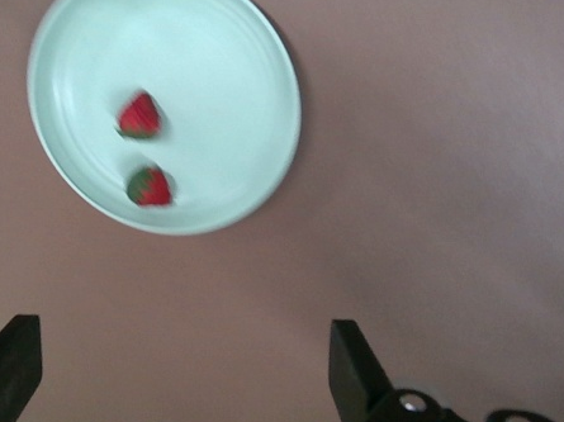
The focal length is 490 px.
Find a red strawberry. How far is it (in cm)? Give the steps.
Pixel: (150, 190)
Endpoints: (128, 186), (167, 186)
Size in the image = 167 − 128 = 39 px
Physical size ≈ 3.0 cm
Depth = focal length × physical size ÷ size in the image = 490 × 3.0 ÷ 39 = 37.7 cm
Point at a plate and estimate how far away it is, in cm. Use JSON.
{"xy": [160, 28], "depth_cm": 34.8}
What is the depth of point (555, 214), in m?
0.351
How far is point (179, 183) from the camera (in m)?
0.390
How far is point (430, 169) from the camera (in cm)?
35.5
